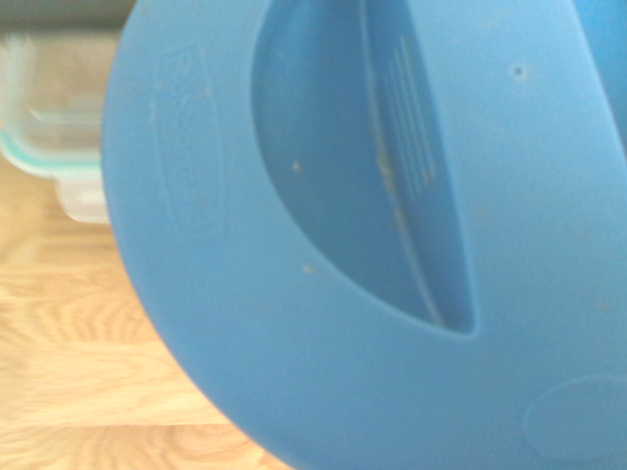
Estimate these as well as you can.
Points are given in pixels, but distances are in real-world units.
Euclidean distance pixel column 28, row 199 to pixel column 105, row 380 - 0.133 m.
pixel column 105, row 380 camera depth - 0.370 m.
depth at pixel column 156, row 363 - 0.375 m.
